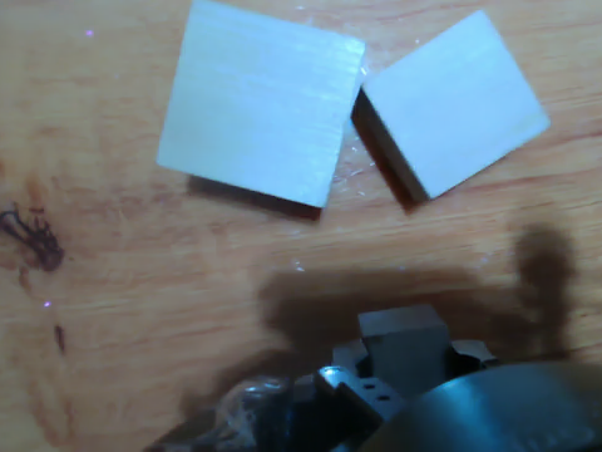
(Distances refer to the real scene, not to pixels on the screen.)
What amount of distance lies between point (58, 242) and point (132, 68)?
0.277 ft

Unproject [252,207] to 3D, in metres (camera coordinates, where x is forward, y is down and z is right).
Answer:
(0.254, -0.008, -0.022)

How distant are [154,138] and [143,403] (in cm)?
12.0

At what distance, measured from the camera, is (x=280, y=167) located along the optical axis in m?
0.195

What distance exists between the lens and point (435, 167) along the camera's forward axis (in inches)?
8.02

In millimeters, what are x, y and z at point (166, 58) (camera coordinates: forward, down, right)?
(251, -74, -59)

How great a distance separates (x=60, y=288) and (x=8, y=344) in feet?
0.117

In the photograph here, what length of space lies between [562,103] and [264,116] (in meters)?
0.139

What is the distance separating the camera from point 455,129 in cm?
20.3

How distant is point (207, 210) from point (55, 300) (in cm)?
8.0

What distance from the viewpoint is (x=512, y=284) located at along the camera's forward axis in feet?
0.830

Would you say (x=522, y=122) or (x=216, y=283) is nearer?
(x=522, y=122)

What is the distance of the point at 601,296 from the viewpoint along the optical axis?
0.252 metres

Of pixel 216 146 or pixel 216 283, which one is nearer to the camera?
pixel 216 146

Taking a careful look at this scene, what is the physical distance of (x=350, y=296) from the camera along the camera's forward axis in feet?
0.838

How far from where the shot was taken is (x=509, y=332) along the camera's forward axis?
25.4 cm

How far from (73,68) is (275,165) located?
0.118 m

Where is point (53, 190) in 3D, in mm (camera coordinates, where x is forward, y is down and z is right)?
(256, -16, -111)

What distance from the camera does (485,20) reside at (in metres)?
0.200

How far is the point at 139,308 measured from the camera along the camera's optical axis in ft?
0.847
